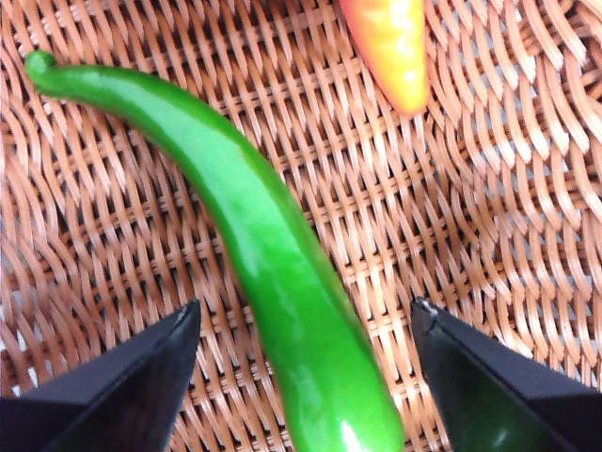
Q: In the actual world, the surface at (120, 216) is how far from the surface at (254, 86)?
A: Approximately 6.5cm
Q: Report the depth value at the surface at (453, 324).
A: Approximately 9.2cm
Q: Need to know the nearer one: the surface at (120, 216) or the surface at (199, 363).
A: The surface at (199, 363)
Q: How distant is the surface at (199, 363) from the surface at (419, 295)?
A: Approximately 8.3cm
